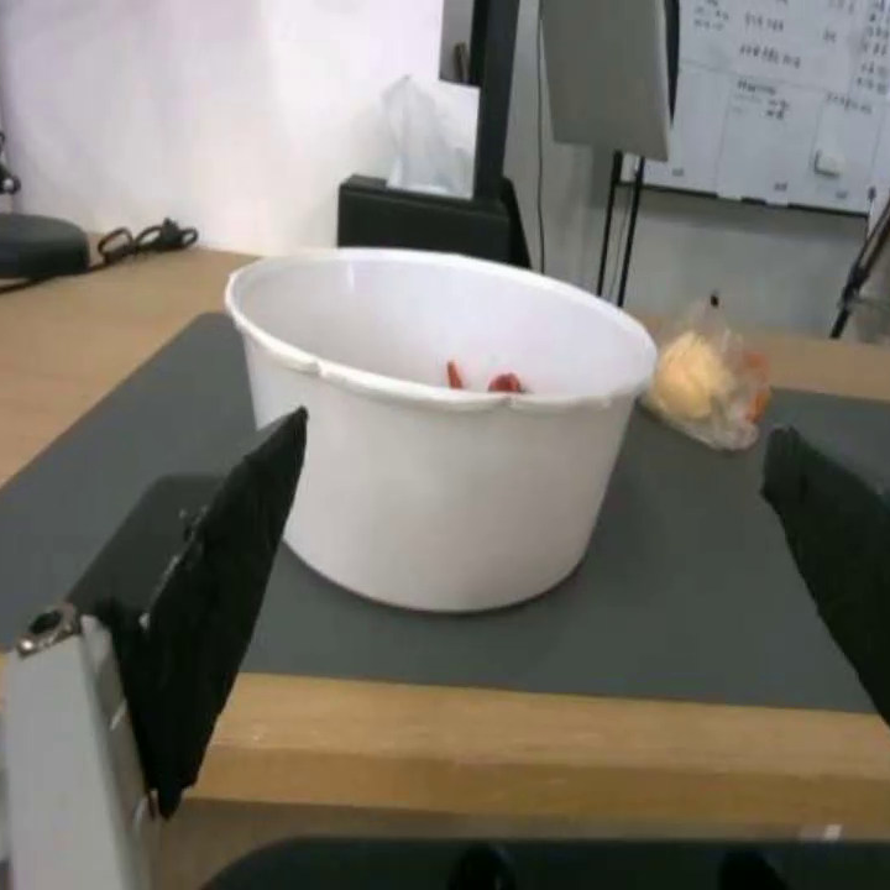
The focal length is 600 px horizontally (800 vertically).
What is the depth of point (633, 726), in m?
0.260
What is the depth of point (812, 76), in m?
2.683
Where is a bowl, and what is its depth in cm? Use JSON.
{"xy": [438, 420], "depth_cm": 24.7}
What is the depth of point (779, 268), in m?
3.112
